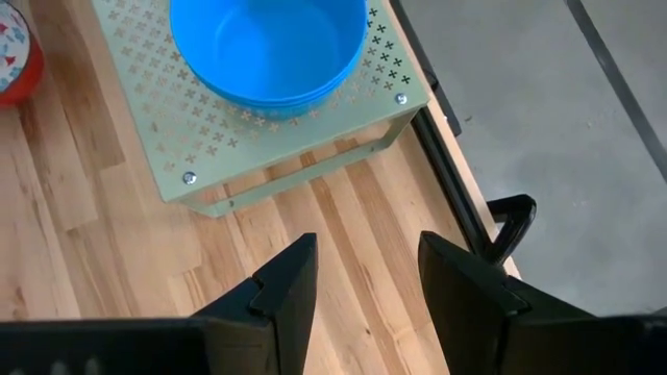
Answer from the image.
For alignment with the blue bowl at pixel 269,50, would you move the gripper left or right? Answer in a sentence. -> Relative to the gripper, the blue bowl at pixel 269,50 is on the left.
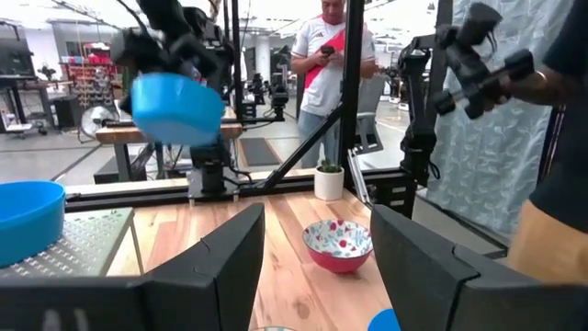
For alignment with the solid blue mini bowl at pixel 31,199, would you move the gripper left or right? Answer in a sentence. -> Relative to the gripper, the solid blue mini bowl at pixel 31,199 is on the left.
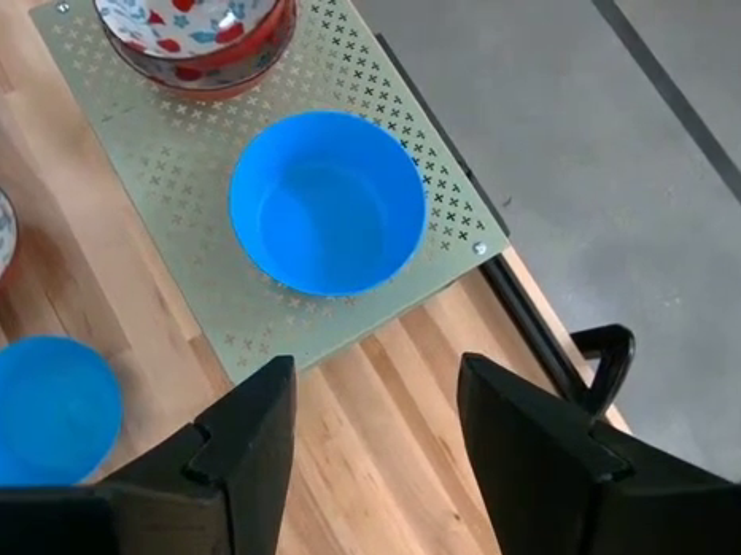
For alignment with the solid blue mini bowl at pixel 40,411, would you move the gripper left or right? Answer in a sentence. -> Relative to the gripper, the solid blue mini bowl at pixel 40,411 is on the left.
